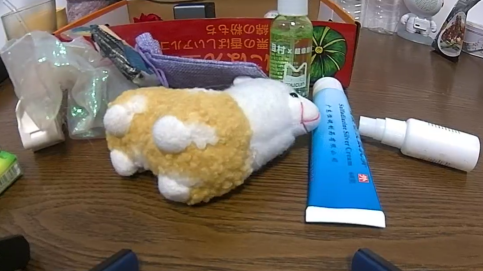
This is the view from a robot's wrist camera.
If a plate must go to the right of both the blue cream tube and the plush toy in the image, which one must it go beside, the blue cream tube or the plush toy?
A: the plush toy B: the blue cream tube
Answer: B: the blue cream tube
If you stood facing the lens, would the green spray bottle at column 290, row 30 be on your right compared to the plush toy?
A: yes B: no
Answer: B: no
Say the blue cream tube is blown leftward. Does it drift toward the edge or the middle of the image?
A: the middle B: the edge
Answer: A: the middle
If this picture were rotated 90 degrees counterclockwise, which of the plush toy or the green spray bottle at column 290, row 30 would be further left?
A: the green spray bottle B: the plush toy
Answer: A: the green spray bottle
